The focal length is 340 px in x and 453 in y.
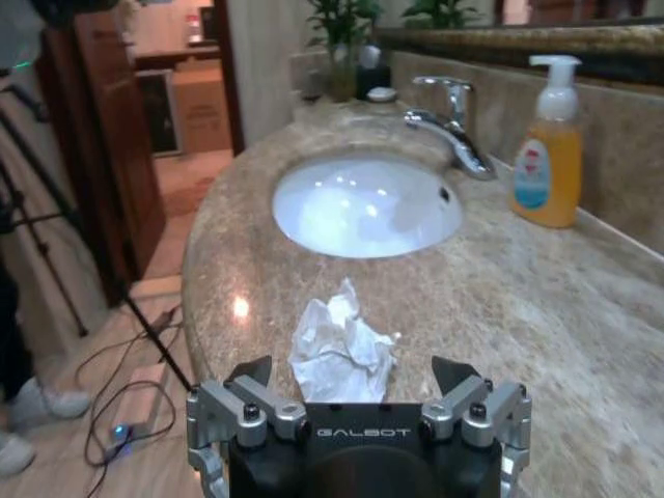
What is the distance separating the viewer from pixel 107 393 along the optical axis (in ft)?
4.512

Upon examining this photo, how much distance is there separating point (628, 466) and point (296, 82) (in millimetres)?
1530

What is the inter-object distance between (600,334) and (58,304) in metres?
1.903

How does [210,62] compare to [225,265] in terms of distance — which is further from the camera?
[210,62]

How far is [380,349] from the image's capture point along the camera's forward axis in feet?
0.944

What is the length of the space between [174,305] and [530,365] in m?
1.823

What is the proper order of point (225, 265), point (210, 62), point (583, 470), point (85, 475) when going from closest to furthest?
1. point (583, 470)
2. point (225, 265)
3. point (85, 475)
4. point (210, 62)

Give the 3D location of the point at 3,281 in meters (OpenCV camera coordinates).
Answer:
(-1.151, 0.071, 1.166)

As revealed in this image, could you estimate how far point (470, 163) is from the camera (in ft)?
2.009

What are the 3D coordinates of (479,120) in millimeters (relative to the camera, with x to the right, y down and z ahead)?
(308, -213, 714)

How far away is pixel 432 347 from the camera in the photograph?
0.303m

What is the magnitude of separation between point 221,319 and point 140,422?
1.141m

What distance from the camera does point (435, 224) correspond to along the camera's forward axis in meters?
0.509

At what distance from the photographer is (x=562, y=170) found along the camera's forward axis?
1.400 feet

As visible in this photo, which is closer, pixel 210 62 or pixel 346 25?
pixel 346 25

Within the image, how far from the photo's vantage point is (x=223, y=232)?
510mm

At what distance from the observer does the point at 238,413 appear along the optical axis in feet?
0.425

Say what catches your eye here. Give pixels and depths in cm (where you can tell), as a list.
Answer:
- tissue [342,348]: 28.7 cm
- sink [365,206]
